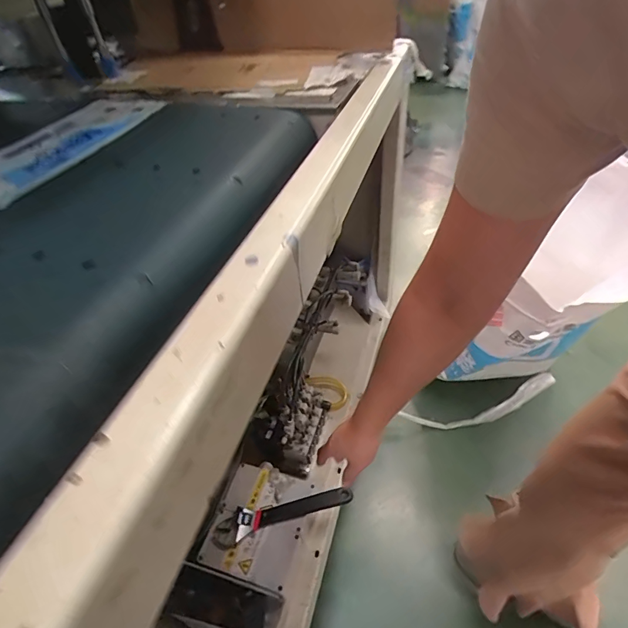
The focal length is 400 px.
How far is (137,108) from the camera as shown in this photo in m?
0.632

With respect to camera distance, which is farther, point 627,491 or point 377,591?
point 377,591

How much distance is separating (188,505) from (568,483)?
49.8 cm

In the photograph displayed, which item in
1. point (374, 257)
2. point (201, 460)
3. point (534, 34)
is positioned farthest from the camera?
point (374, 257)

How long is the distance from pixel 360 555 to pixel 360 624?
122 mm

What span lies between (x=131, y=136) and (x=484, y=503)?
4.161 ft

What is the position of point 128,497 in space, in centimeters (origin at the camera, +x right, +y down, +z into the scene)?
(-8.1, 8.1, 17.8)

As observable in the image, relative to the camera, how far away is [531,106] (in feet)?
0.697

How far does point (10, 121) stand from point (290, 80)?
0.557 m

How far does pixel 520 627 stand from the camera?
79.9cm

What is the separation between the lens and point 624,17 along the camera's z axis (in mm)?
157

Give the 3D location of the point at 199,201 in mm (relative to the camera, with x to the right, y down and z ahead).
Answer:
(-121, -119, 426)

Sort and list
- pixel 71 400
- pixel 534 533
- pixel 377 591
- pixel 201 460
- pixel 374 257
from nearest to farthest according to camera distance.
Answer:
pixel 201 460
pixel 71 400
pixel 534 533
pixel 377 591
pixel 374 257

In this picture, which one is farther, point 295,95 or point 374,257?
point 374,257

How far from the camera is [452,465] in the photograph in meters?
1.229

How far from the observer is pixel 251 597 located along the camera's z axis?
2.149 ft

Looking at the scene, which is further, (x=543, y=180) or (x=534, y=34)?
(x=543, y=180)

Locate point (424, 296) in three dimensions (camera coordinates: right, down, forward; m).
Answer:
(0.099, -0.016, 0.363)

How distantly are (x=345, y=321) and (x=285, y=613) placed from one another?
65.5 cm

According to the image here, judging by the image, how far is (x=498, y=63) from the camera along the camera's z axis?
0.683ft

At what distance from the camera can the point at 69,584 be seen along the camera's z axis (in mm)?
153

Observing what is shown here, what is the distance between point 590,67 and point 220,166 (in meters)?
0.374

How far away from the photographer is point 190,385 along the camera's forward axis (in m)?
0.223
